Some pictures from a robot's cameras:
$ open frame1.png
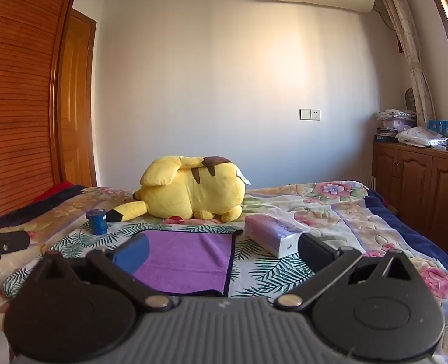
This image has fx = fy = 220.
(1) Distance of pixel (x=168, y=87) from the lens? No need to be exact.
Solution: 5 feet
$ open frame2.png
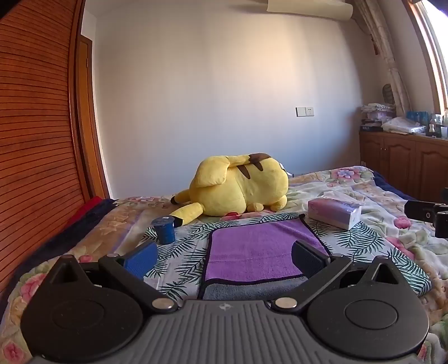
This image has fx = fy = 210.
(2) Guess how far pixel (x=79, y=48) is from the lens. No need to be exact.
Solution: 2 feet
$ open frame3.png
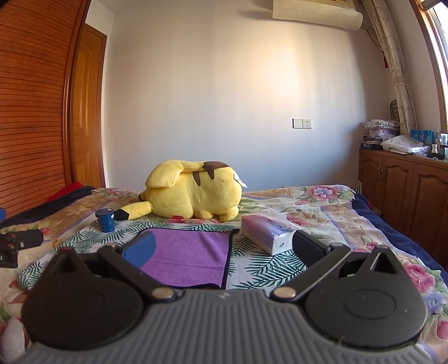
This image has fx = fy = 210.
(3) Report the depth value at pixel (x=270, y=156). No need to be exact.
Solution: 6 feet
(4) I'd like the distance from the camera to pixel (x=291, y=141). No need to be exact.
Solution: 5 feet
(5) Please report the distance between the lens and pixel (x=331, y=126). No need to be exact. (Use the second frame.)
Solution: 5 feet
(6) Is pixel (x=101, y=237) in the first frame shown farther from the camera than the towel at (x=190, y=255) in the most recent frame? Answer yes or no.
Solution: Yes
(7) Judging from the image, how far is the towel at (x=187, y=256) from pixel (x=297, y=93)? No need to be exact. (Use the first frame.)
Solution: 5 feet
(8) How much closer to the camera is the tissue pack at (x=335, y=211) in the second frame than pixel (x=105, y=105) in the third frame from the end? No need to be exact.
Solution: 4 feet
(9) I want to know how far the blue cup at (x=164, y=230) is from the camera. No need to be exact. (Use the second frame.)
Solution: 2 feet
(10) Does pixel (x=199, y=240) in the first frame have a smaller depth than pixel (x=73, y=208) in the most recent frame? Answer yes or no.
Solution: Yes
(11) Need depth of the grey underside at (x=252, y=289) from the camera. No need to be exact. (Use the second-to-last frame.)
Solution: 1 foot
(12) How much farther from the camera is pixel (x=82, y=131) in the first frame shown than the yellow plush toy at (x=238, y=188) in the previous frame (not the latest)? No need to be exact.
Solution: 3 feet
